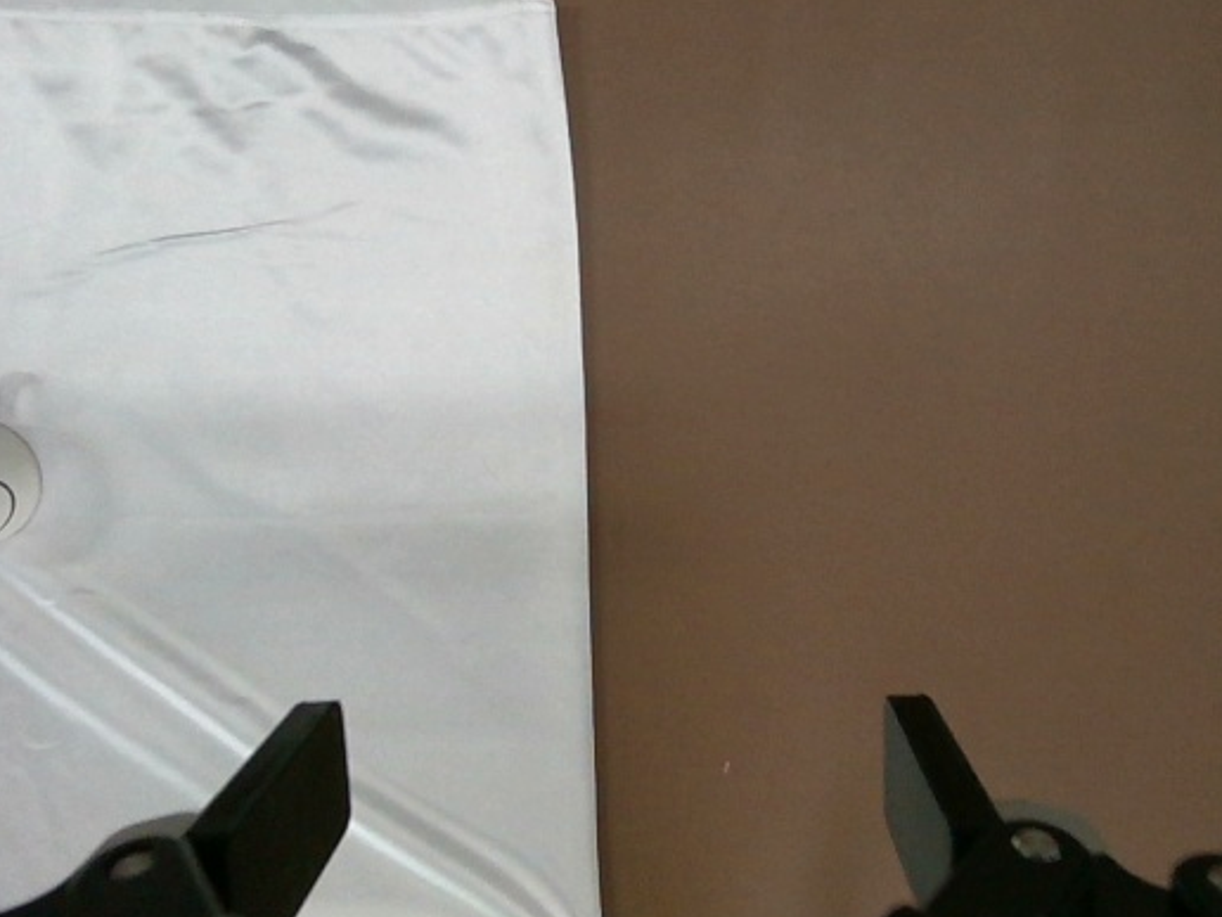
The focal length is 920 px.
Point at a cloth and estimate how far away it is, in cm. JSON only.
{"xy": [249, 233], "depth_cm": 61.1}
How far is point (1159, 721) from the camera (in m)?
0.64
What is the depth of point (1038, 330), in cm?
61.3
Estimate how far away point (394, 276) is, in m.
0.61
